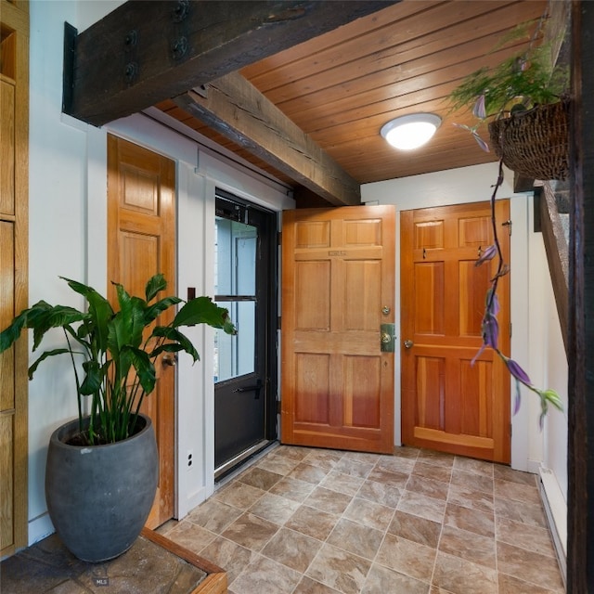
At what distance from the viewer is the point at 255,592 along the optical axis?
1.49 meters

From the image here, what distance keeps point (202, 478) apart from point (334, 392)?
1.24 m

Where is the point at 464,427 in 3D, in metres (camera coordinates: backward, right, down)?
(-2.74, 1.40, 1.09)

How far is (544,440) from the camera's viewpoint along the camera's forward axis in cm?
242

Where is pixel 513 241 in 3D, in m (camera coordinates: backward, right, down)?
(-2.57, 1.70, -0.43)

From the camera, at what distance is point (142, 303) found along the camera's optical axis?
126cm

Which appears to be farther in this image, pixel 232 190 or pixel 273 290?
pixel 273 290

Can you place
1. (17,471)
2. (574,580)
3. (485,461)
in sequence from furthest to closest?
(485,461) > (17,471) > (574,580)

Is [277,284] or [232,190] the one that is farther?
[277,284]

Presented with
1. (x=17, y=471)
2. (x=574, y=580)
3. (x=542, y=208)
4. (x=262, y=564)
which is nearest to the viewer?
(x=574, y=580)

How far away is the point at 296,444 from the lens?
2.92 metres

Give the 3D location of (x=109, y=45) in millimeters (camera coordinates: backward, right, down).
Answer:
(-1315, -754, -1008)

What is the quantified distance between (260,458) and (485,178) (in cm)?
294

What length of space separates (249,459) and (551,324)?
2474 millimetres

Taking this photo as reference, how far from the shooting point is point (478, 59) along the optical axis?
58.3 inches

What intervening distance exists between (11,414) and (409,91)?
230 centimetres

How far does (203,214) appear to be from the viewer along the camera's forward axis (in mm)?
2146

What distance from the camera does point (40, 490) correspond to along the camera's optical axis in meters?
1.33

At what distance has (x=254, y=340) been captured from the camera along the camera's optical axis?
2977 mm

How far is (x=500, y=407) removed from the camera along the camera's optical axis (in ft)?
8.59

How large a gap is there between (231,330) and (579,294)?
42.9 inches

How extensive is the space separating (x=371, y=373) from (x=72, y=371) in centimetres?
213
